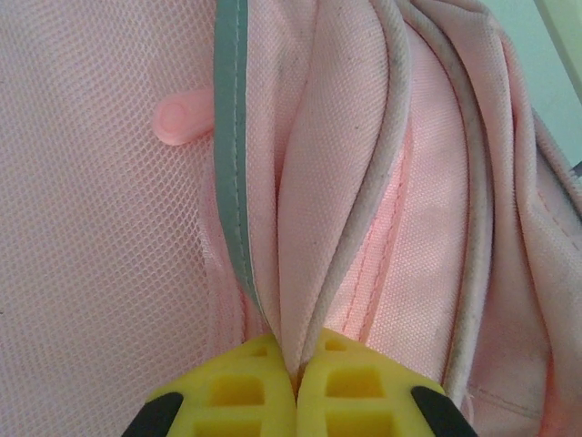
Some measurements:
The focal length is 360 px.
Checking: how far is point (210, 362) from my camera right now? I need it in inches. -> 2.9 inches, roughly.
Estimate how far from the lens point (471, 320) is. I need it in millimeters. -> It's about 113 millimeters away.
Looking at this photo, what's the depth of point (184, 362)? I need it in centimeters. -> I'd say 10.9 centimeters.
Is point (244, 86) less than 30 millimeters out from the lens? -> nope
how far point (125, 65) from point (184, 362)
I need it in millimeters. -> roughly 94 millimeters
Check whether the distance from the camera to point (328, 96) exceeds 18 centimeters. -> nope
